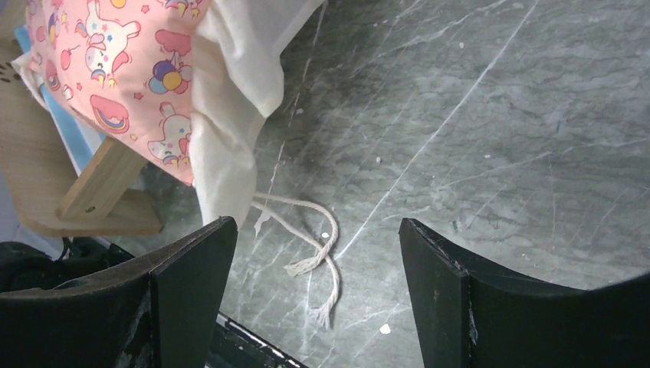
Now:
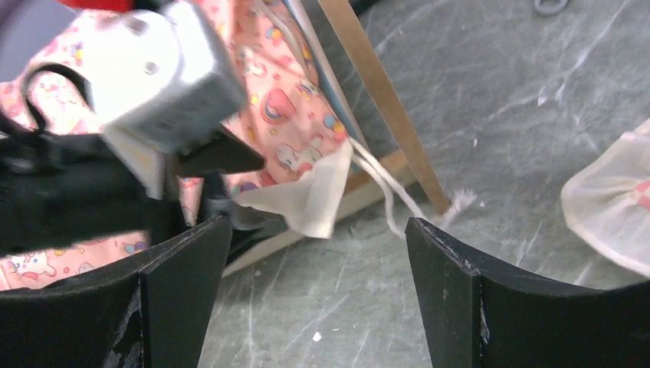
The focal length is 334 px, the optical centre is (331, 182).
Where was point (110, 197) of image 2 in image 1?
moved
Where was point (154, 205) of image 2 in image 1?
moved
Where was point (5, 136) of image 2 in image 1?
moved
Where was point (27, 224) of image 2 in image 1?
moved
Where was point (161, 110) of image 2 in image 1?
out of view
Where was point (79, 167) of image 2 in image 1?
moved
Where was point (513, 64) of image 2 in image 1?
out of view
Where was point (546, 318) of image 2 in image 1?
on the gripper
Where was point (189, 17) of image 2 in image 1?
moved
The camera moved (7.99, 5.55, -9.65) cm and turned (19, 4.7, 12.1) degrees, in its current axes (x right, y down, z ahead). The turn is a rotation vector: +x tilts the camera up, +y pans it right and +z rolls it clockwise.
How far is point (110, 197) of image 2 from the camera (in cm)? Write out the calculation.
In image 1: it moved, so can't triangulate
Depth by eye ≈ 16.1 cm
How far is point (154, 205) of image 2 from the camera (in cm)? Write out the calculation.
In image 1: it moved, so can't triangulate
Depth by eye ≈ 16.6 cm
